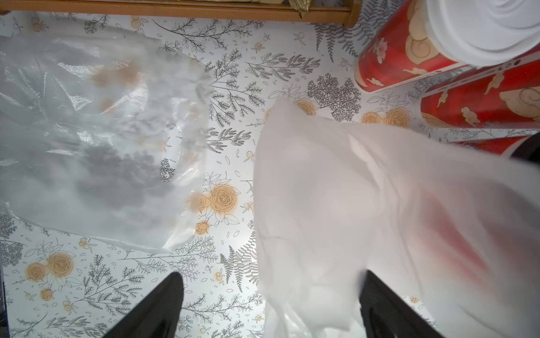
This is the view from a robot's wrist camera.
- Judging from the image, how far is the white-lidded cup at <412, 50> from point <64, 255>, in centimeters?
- 52.4 centimeters
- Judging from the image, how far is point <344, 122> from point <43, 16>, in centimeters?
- 45.3 centimeters
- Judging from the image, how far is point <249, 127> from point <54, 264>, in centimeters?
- 37.5 centimeters
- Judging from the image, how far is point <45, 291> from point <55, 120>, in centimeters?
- 26.1 centimeters
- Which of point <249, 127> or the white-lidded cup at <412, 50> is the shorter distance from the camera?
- The white-lidded cup at <412, 50>
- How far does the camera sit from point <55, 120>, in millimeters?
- 293 millimeters
